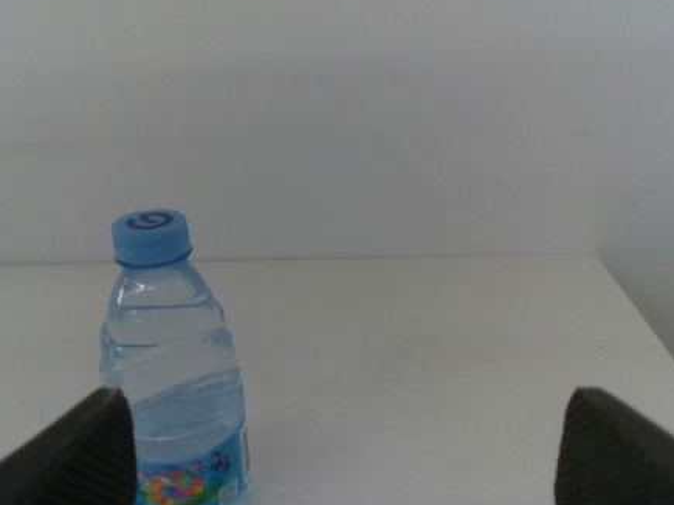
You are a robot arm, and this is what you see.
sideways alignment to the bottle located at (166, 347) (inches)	2.7 left
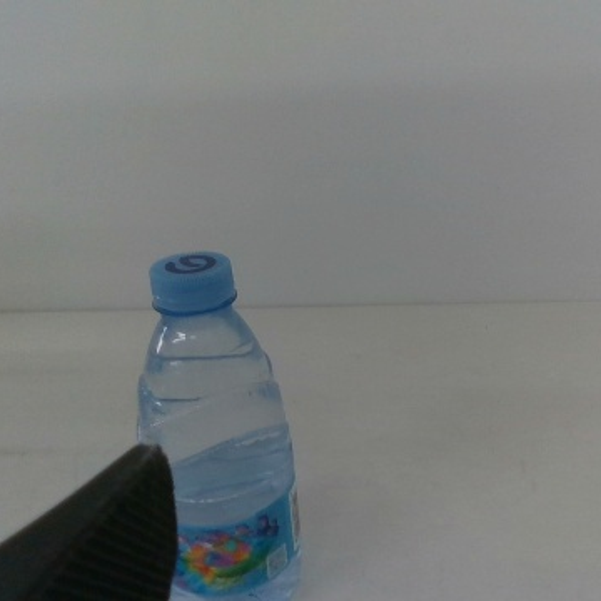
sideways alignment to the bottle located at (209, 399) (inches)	2.7 left
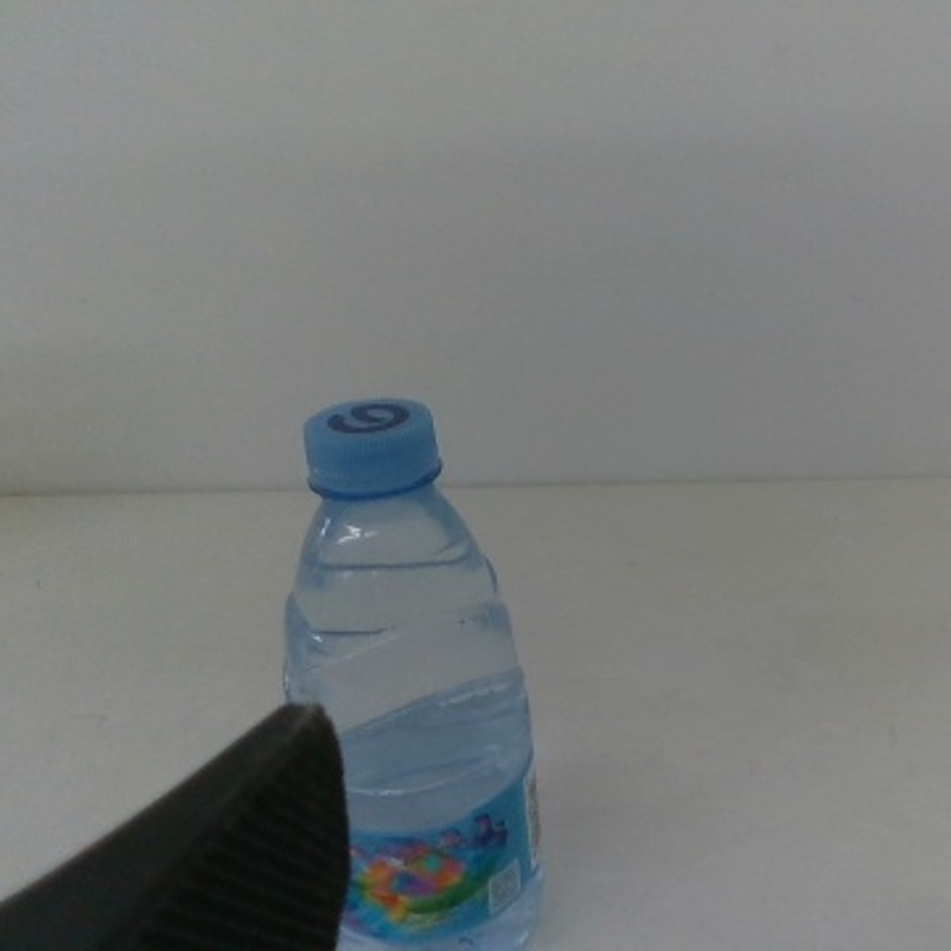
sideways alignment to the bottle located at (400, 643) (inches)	2.7 left
